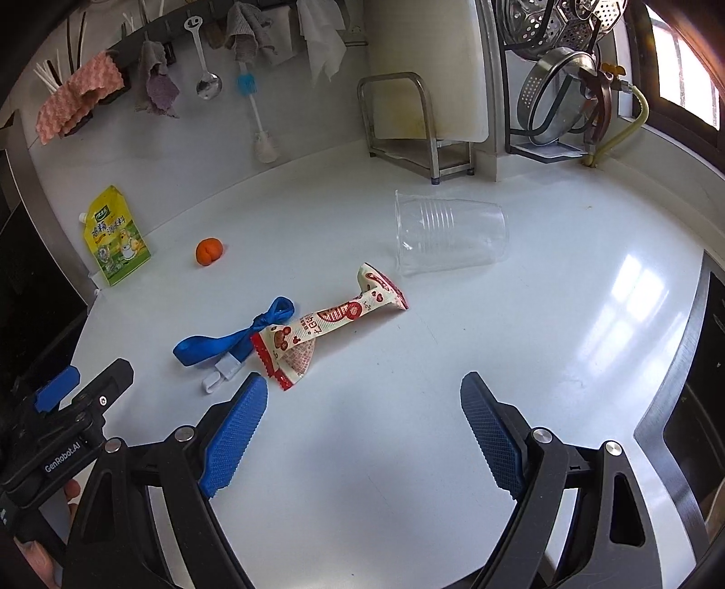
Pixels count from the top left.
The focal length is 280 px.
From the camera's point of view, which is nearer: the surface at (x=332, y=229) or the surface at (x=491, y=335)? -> the surface at (x=491, y=335)
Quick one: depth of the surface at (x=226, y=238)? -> approximately 374 millimeters
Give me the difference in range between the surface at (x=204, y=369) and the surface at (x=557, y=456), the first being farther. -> approximately 151 millimeters
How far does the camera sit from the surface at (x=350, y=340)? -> approximately 205 millimeters
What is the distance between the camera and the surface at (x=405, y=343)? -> approximately 195 millimeters
